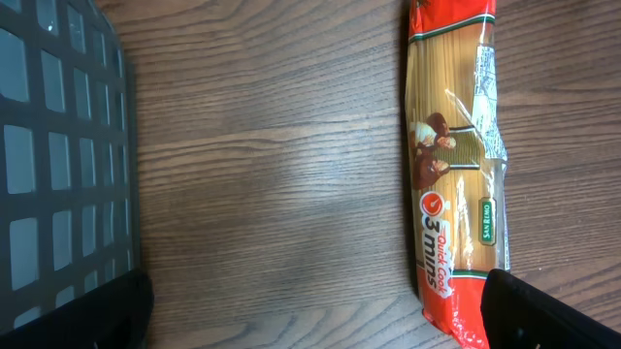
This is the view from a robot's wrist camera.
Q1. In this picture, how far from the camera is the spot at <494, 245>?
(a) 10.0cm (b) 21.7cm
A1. b

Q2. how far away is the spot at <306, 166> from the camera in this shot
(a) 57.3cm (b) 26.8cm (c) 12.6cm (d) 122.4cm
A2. b

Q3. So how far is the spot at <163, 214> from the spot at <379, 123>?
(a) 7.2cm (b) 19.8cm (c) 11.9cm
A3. b

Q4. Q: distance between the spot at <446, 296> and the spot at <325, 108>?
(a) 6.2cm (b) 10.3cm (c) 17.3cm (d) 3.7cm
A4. c

